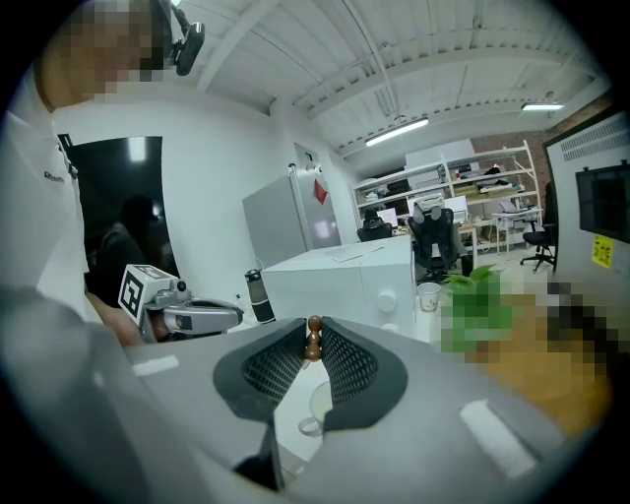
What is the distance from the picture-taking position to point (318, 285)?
36.3 centimetres

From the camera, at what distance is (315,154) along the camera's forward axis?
1823 mm

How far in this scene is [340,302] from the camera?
0.336 metres

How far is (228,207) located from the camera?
104.9 centimetres

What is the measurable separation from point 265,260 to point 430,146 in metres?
4.248

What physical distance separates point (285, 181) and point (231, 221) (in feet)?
1.796

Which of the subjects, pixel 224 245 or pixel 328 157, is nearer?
pixel 224 245

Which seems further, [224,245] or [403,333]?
[224,245]

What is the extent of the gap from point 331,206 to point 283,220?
0.450 m

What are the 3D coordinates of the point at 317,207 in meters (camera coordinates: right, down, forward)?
(0.012, -0.286, 0.994)

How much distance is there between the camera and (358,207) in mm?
3114

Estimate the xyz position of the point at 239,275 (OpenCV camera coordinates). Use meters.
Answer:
(-0.587, 0.202, 1.070)

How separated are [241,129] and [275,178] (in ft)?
2.061

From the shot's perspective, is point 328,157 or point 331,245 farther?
point 328,157

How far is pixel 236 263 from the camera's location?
1.063 meters

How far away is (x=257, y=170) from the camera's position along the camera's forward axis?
50.67 inches

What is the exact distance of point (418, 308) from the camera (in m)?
0.435
